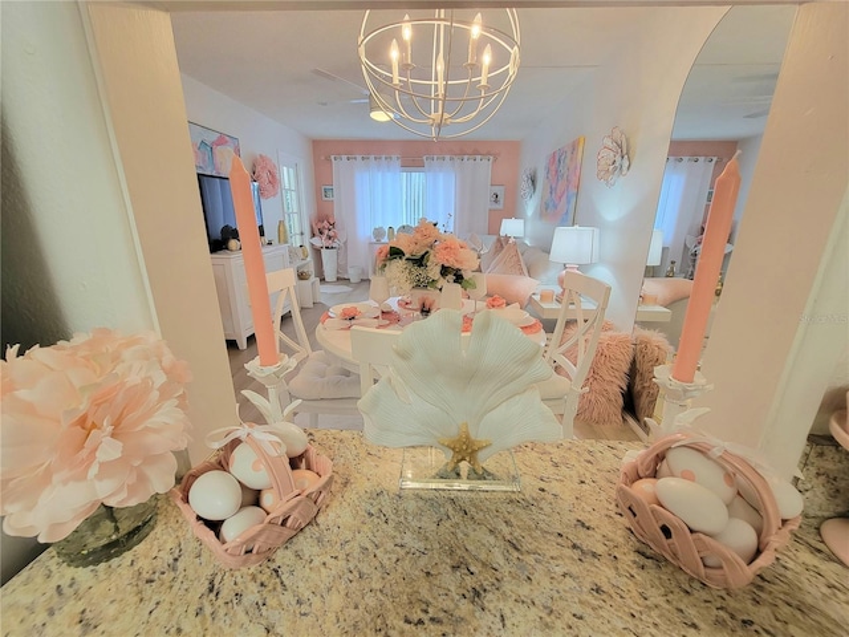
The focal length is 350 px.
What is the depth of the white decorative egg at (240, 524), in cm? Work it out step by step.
Edges: (219, 537), (263, 510)
Real span ≈ 5.9 cm
Apparent span = √((263 − 219)² + (537 − 510)²) = 52 px
Distance = focal length × real span / apparent span = 350 × 5.9 / 52 = 39.7 cm
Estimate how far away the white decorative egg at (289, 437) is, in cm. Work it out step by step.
Edges: (279, 421), (301, 455)
Real span ≈ 5.3 cm
Apparent span = √((301 − 279)² + (455 − 421)²) = 40 px
Distance = focal length × real span / apparent span = 350 × 5.3 / 40 = 46.4 cm
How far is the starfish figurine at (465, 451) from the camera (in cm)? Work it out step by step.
Edges: (439, 443), (491, 443)
Real span ≈ 6.8 cm
Apparent span = 491 − 439 = 52 px
Distance = focal length × real span / apparent span = 350 × 6.8 / 52 = 45.8 cm
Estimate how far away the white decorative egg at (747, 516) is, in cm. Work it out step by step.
Edges: (728, 503), (761, 532)
Real span ≈ 4.7 cm
Apparent span = √((761 − 728)² + (532 − 503)²) = 44 px
Distance = focal length × real span / apparent span = 350 × 4.7 / 44 = 37.4 cm
